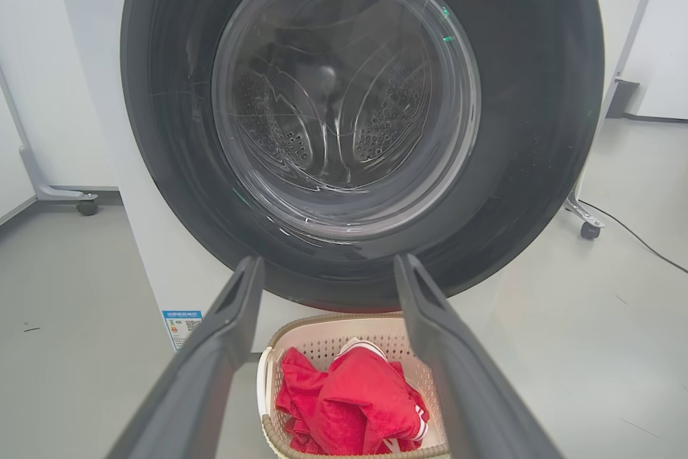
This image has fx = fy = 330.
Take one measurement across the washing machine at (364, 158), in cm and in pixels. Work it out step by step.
Actual size: about 51.5 cm
Endpoints: (111, 158), (584, 158)
Apparent size = 584 - 111 = 473 px
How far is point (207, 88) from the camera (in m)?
0.386
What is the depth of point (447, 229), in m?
0.393
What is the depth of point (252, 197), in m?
0.445
